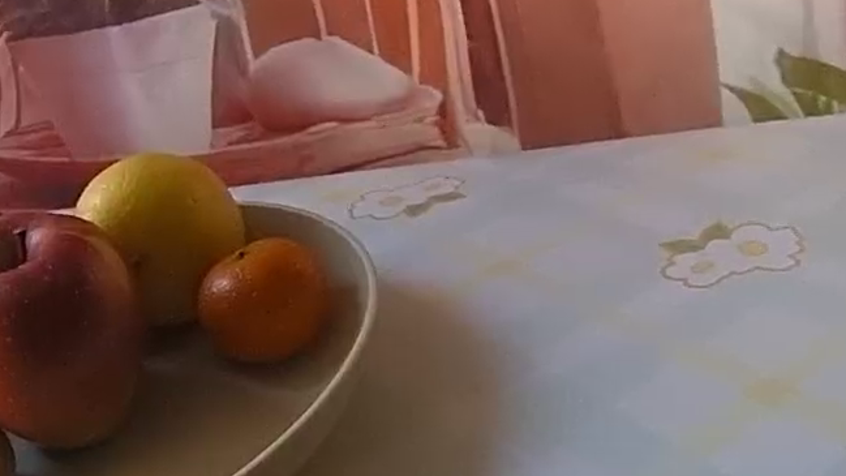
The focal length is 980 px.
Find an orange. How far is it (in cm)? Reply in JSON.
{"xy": [266, 299], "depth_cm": 26.5}
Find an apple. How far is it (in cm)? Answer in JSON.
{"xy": [34, 327], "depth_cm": 22.8}
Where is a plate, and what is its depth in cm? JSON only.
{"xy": [215, 434], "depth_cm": 25.1}
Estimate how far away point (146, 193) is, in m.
0.28
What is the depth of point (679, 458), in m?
0.21
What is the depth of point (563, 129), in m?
0.50
